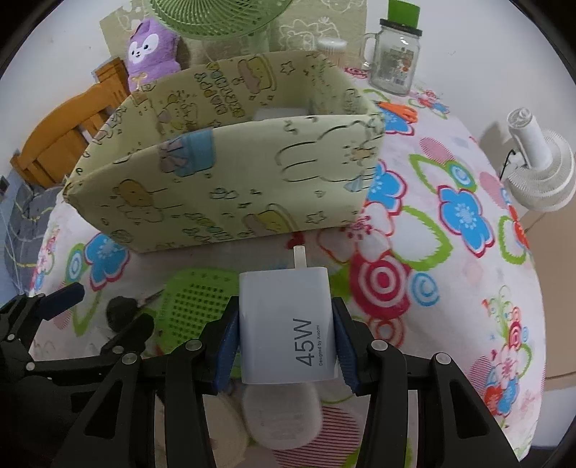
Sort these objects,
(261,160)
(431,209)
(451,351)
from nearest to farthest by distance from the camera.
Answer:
(261,160), (451,351), (431,209)

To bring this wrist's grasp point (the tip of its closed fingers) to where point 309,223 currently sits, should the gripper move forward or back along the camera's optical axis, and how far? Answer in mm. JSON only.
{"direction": "forward", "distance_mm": 21}

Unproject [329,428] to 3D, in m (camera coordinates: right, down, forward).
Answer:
(0.028, 0.118, 0.106)

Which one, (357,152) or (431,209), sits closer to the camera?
(357,152)

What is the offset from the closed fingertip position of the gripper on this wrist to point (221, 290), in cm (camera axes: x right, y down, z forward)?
(-4.6, -0.6, 1.7)

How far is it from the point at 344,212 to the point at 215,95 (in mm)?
175

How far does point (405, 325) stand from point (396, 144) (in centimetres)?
20.0

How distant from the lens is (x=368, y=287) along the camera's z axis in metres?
0.148

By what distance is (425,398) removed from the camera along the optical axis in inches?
2.14

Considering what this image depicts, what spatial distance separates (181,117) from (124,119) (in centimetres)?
7.0

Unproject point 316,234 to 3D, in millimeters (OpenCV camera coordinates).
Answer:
(23, -9, 170)

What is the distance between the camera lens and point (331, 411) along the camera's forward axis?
11.2 cm

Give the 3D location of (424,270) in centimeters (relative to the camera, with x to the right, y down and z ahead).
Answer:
(10.9, 1.9, 15.0)

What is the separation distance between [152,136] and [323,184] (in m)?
0.192

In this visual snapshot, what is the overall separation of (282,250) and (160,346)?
116 millimetres

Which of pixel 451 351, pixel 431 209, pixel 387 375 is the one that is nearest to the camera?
pixel 387 375

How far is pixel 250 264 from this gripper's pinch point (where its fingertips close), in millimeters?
48

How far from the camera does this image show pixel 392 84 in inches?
10.57

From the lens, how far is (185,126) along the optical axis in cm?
20.3

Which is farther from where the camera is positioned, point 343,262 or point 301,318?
point 343,262

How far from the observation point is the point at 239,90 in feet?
0.589

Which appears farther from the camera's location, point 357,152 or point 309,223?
point 309,223

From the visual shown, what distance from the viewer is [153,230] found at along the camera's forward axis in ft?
0.439

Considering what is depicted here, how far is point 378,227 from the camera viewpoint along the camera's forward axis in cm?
16.9

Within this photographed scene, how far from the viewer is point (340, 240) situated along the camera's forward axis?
0.546 ft

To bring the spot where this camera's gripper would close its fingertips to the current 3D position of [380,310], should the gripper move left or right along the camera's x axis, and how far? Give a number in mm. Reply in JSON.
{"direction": "right", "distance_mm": 64}
